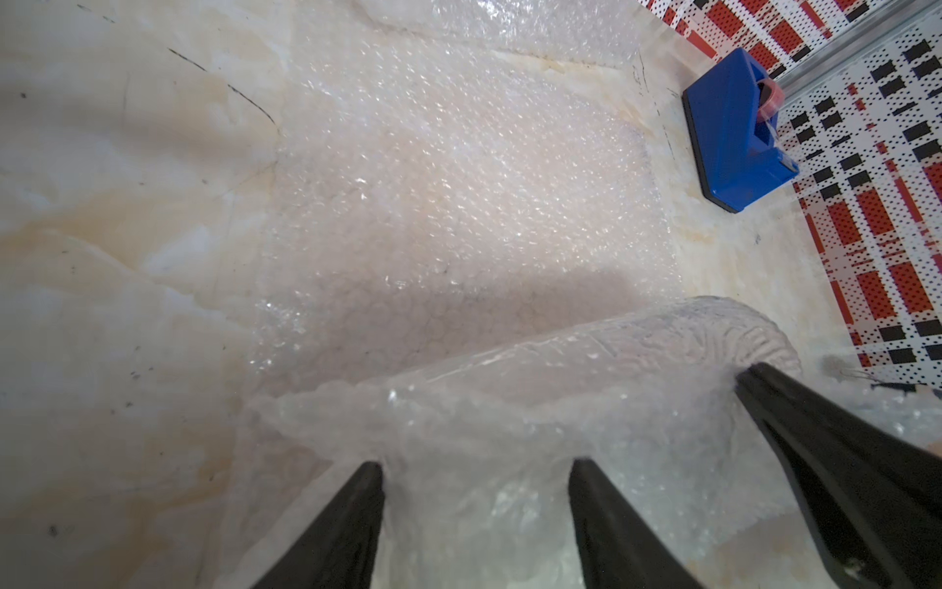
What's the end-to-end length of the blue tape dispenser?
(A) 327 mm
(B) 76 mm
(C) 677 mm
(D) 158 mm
(D) 158 mm
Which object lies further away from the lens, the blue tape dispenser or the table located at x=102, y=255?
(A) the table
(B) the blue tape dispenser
(B) the blue tape dispenser
